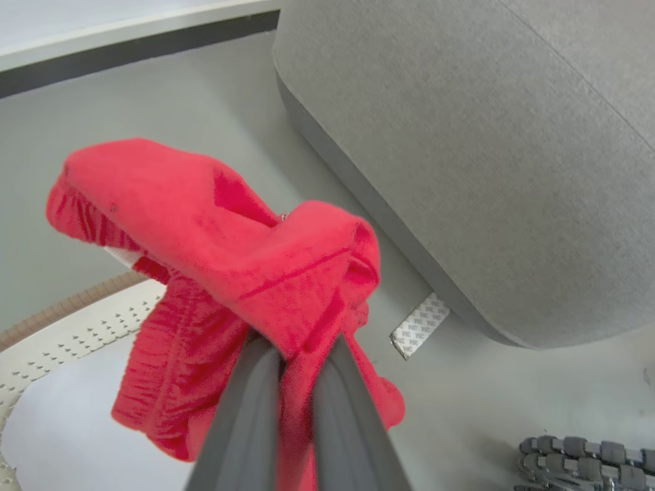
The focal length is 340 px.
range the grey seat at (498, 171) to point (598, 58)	4.7in
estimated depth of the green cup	green cup not found
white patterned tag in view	yes
